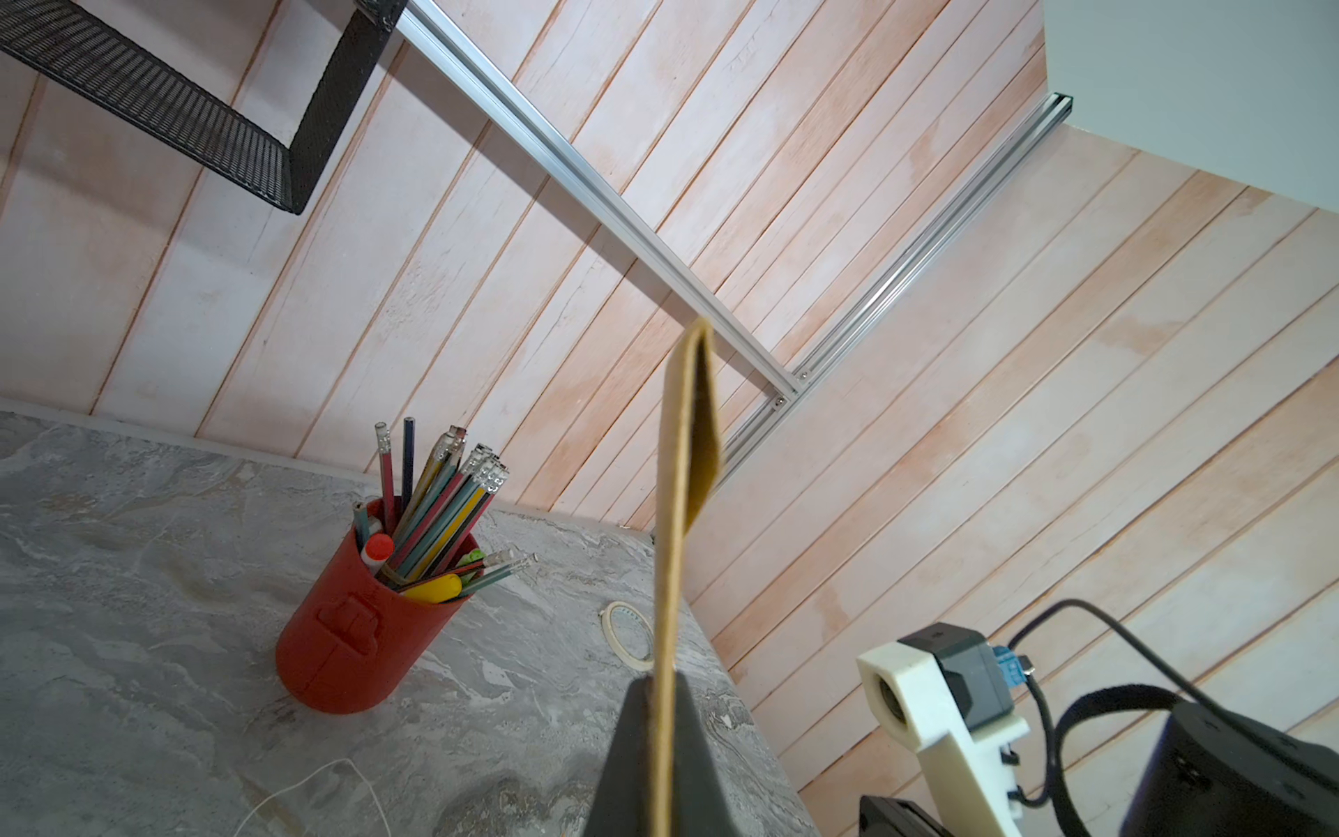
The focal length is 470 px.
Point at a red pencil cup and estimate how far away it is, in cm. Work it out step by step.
Pixel: (356, 637)
Endpoints: (305, 598), (410, 667)
Size in the image = √((410 − 305)² + (667 − 598)²) = 126 px
Actual size ≈ 8.2 cm
Distance from the camera = focal length × actual size / size in the image = 470 × 8.2 / 126 = 30.6 cm
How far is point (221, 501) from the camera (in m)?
0.379
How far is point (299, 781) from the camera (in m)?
0.289
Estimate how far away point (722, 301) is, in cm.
66.4
